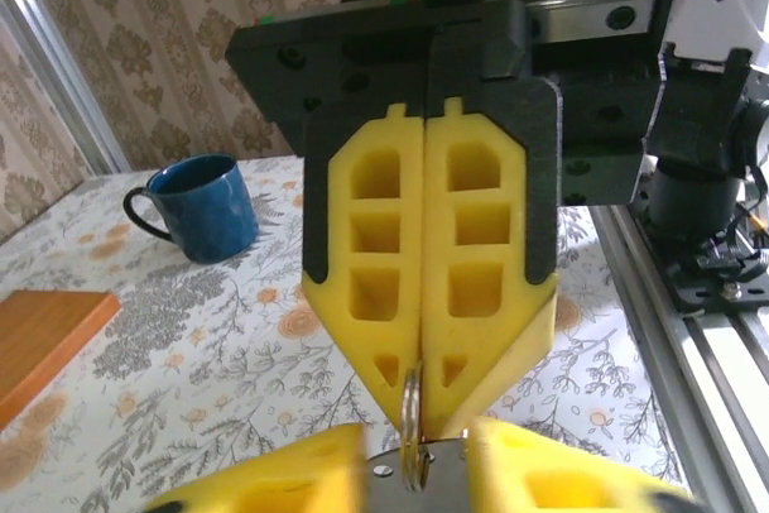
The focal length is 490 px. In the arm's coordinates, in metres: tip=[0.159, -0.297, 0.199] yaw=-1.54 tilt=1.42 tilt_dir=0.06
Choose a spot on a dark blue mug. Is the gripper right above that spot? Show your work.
Dark blue mug: pixel (200, 195)
Going straight down, the gripper lands at: (417, 444)
Offset right in the picture ≈ -0.214 m
Offset up in the picture ≈ 0.350 m
Picture right, in the arm's axes = (cos(yaw), sin(yaw)) = (cos(-1.54), sin(-1.54)) = (0.031, -1.000)
Picture up, in the arm's axes = (-sin(yaw), cos(yaw)) = (1.000, 0.031)
Move = offset right * picture right + offset up * picture up = -0.214 * (0.031, -1.000) + 0.350 * (1.000, 0.031) = (0.343, 0.225) m
New position = tip + move = (0.159, -0.297) + (0.343, 0.225) = (0.502, -0.072) m
Distance to move = sqrt(0.343^2 + 0.225^2) = 0.410 m
Lined up (within 0.02 m)? 0.410 >= 0.02, so no
